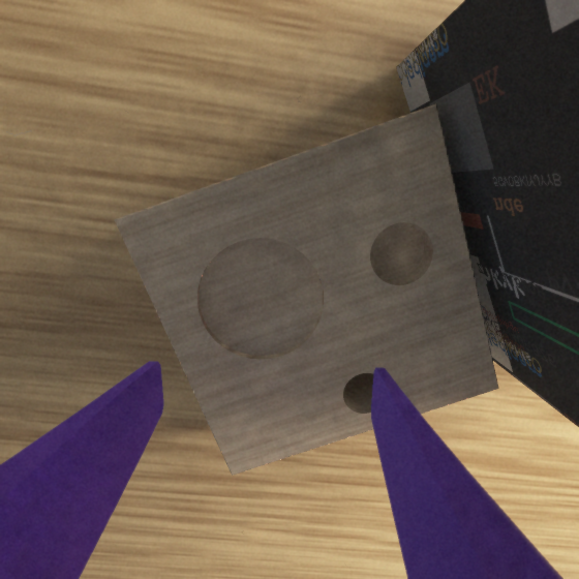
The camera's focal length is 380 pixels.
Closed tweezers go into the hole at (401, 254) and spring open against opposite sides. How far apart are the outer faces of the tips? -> 21 mm.
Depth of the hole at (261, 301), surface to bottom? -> 3 mm.
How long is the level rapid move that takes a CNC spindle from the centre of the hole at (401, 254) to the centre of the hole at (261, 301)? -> 50 mm.
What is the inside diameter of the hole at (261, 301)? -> 43 mm.
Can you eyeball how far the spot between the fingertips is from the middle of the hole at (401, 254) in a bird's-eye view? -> 59 mm.
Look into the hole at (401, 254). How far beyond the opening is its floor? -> 8 mm.
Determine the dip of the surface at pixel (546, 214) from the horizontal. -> 90°.
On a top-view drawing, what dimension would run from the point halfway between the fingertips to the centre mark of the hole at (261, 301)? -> 22 mm.
